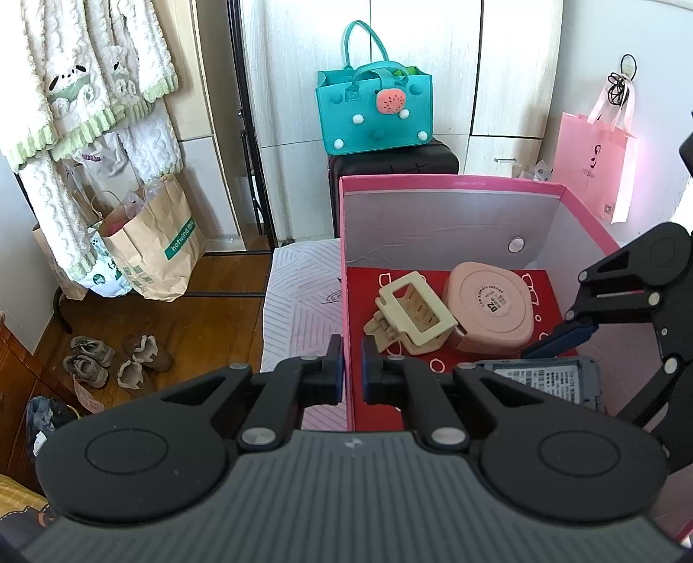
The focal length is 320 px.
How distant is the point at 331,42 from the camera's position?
73.4cm

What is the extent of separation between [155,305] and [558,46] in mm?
1811

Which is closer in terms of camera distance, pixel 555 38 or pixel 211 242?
pixel 555 38

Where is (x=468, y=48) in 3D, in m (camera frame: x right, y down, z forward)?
(0.361, -0.675, 0.776)

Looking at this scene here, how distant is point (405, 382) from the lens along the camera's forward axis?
0.087 m

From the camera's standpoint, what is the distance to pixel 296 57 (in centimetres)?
75.1

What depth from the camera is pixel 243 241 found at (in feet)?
4.120

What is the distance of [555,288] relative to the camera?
0.265m

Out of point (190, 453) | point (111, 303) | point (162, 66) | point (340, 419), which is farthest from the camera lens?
point (111, 303)

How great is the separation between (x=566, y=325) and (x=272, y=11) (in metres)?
0.928

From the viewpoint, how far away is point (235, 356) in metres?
0.974

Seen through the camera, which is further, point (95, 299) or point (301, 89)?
point (95, 299)

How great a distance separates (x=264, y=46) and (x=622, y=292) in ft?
3.052

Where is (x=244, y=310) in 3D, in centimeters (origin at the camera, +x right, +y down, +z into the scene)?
(-37.7, 14.8, 110.7)

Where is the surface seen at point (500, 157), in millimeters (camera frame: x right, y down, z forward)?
(565, -416, 1076)

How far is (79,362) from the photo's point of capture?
791mm

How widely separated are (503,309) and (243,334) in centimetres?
95.8

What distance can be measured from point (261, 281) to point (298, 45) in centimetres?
83.4

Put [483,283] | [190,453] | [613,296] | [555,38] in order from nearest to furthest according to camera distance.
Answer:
[190,453]
[613,296]
[483,283]
[555,38]

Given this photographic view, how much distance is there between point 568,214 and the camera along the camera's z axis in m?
0.238

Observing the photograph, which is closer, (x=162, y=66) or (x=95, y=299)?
(x=162, y=66)

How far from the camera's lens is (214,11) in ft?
2.418

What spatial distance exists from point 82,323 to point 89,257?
657 millimetres
